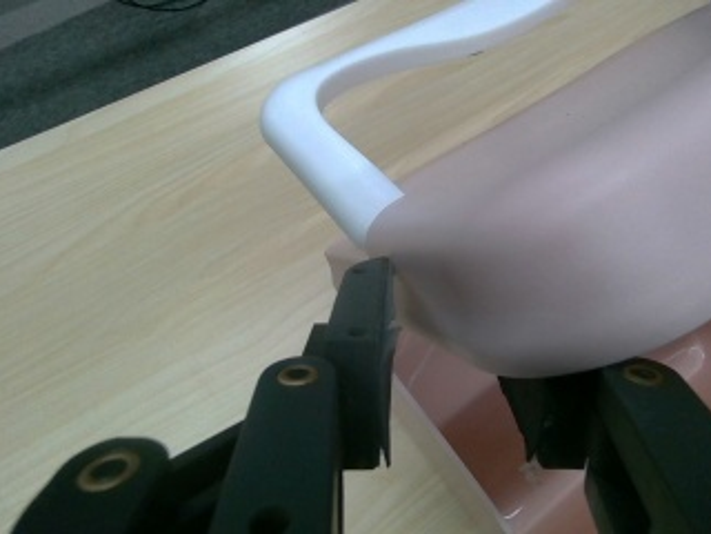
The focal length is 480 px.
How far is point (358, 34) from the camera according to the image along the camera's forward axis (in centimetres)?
43.3

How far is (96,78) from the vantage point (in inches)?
48.81

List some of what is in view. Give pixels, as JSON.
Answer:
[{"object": "white carry handle", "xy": [332, 167]}]

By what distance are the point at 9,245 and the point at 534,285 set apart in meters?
0.397

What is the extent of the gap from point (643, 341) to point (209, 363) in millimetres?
298

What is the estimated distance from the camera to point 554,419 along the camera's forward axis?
0.253 feet

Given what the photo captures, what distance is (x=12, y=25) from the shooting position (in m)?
1.293

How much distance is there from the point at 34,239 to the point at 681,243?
15.93 inches

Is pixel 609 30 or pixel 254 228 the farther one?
pixel 609 30

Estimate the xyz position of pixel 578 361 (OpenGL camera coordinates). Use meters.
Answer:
(0.035, -0.015, -0.073)

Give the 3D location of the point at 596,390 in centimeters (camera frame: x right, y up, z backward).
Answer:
(3.8, -2.0, -7.3)

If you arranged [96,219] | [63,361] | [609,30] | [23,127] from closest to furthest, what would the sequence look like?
[63,361] < [96,219] < [609,30] < [23,127]

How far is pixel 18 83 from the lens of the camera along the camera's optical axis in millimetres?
1235

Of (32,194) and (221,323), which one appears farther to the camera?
(32,194)

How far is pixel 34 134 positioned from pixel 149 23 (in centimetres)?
40.6

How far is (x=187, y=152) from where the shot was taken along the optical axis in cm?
39.0

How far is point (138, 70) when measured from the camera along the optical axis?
4.095 feet

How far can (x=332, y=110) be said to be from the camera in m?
0.402
